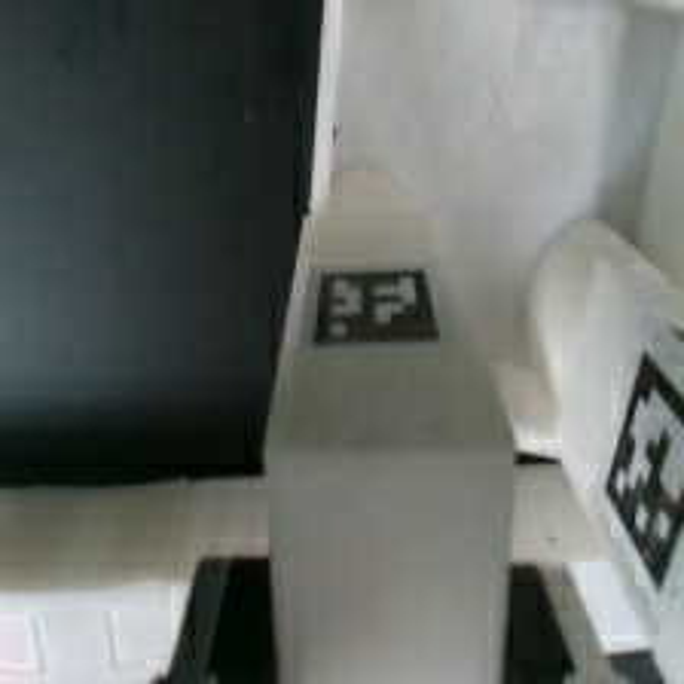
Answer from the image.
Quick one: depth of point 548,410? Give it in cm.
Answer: 14.3 centimeters
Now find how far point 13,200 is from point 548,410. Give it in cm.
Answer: 16.0 centimeters
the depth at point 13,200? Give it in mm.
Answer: 140 millimeters
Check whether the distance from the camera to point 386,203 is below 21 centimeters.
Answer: yes
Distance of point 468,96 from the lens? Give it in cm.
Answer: 13.9 centimeters
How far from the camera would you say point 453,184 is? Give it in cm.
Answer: 14.4 centimeters
